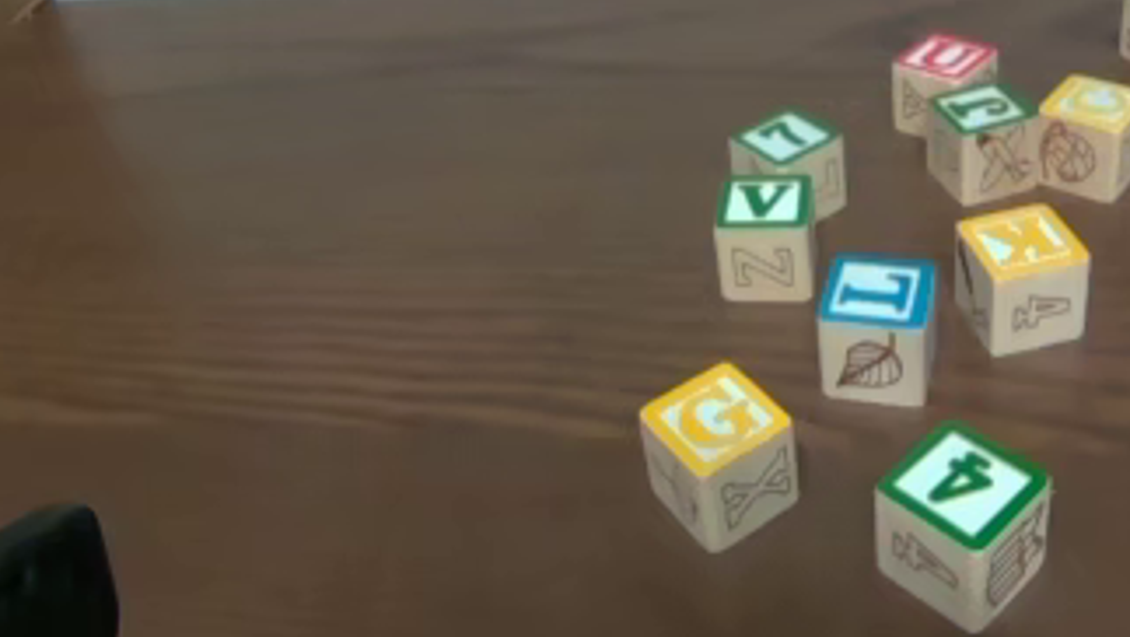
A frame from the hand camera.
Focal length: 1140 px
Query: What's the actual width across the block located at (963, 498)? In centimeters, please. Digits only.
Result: 4.2
